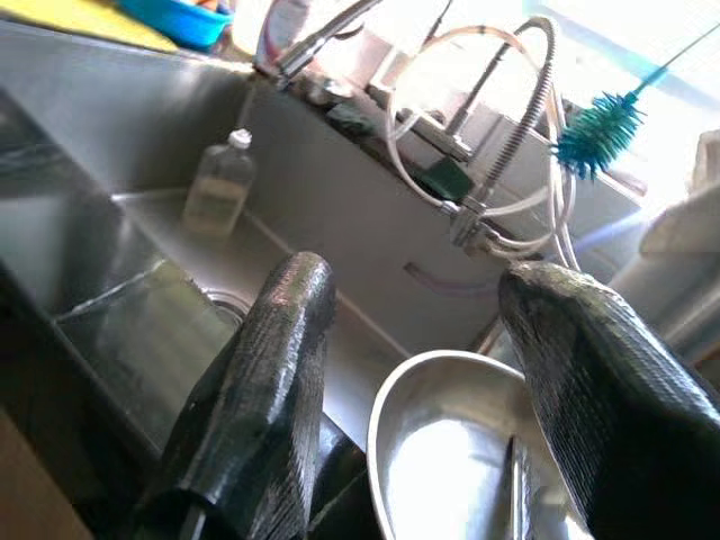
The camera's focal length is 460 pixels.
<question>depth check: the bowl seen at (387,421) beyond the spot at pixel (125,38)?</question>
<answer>Nope.</answer>
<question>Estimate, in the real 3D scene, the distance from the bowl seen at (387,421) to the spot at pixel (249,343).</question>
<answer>167 mm.</answer>
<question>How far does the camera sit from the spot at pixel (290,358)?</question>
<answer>63 mm.</answer>
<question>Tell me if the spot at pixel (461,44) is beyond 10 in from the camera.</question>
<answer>Yep.</answer>
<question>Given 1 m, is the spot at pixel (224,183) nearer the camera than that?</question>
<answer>Yep.</answer>
